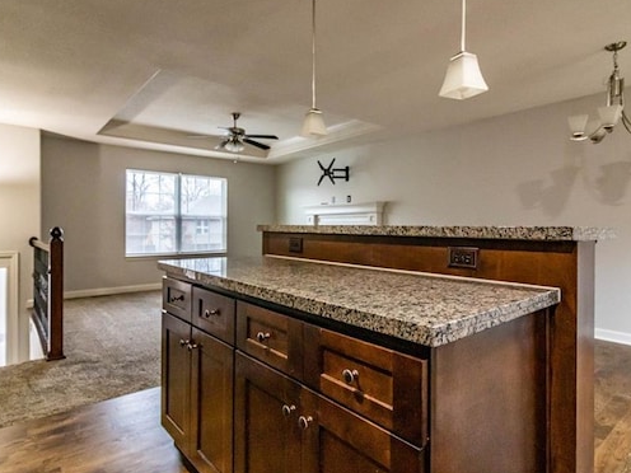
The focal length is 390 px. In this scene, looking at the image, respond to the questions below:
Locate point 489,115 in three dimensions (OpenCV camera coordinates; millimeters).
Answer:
(2066, -1443, 4553)

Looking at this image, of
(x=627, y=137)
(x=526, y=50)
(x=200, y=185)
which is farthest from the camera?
(x=200, y=185)

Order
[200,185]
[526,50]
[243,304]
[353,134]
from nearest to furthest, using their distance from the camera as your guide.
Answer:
[243,304]
[526,50]
[353,134]
[200,185]

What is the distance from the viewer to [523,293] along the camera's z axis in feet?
3.62

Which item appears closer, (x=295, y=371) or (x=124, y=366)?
(x=295, y=371)

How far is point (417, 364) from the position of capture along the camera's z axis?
785 mm

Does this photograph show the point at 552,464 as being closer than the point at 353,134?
Yes

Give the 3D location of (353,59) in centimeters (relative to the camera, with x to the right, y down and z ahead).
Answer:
(31, -143, 313)

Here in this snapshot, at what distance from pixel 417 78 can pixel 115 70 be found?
102 inches

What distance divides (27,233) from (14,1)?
371cm

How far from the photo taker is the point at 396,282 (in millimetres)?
1305

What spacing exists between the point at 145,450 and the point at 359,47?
292cm

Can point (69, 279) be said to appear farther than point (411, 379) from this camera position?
Yes

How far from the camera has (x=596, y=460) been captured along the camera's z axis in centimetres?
181

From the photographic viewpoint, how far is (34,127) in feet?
16.9

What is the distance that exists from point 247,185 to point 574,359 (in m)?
7.26

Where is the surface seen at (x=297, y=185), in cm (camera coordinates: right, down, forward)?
(-36, -103, 778)

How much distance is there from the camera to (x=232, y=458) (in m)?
1.40

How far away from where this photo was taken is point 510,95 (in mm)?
3876

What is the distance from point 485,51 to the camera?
290 cm

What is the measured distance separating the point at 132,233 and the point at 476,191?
5354 mm

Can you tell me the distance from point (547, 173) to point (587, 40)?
5.68 feet

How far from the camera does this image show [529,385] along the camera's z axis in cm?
113
